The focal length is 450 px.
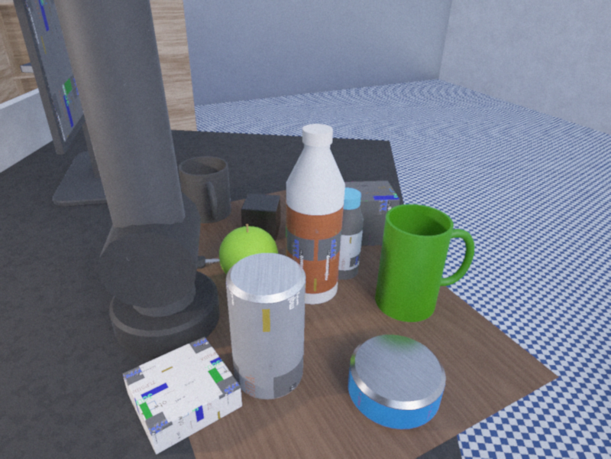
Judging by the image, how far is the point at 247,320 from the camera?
1.171 ft

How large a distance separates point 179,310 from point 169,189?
13.3cm

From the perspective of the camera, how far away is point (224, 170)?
65.2 centimetres

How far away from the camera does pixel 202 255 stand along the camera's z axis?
593mm

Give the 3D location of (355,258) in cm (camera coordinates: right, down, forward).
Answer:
(6.2, 3.6, 55.2)

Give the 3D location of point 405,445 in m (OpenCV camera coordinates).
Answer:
(0.084, 0.181, 0.373)

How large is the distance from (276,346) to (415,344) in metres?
0.139

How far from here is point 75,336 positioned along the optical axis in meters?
0.470

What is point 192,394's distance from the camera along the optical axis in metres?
0.377

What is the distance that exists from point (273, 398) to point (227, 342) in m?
0.090

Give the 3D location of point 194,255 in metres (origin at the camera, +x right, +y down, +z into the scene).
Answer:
(-0.103, 0.024, 0.412)

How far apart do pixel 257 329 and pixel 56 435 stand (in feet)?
0.636

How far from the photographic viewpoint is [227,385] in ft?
1.265

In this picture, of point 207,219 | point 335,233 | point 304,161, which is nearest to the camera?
point 304,161

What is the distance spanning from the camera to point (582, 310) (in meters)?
1.566

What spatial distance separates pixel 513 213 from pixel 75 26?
7.187 ft

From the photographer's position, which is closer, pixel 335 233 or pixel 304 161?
pixel 304 161

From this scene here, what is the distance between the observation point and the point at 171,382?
387mm

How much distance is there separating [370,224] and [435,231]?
12.5 cm

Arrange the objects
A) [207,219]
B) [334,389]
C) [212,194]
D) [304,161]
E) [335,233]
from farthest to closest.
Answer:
[207,219] > [212,194] > [335,233] > [304,161] > [334,389]

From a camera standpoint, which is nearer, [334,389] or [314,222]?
[334,389]

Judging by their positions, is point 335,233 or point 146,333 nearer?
point 146,333

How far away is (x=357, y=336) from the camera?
1.571 ft
